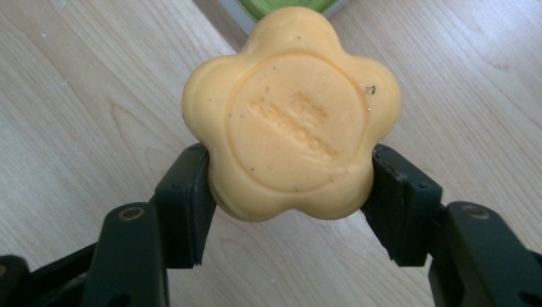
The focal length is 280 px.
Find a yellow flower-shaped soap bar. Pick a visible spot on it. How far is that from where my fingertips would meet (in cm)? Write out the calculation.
Where the fingertips would meet: pixel (292, 169), depth ≈ 11.2 cm
Yellow flower-shaped soap bar: pixel (292, 104), depth ≈ 7.0 cm
Ahead = object depth − fingertip depth = 7.0 − 11.2 = -4.2 cm
Right of the fingertips ≈ -0.3 cm
Down from the fingertips ≈ -1.9 cm
Straight-line distance = √(ahead² + right² + down²) = √((-4.2)² + (-0.3)² + (-1.9)²) = 4.6 cm
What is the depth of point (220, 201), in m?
0.08
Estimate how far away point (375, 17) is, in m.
0.18
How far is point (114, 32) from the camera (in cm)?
15.5
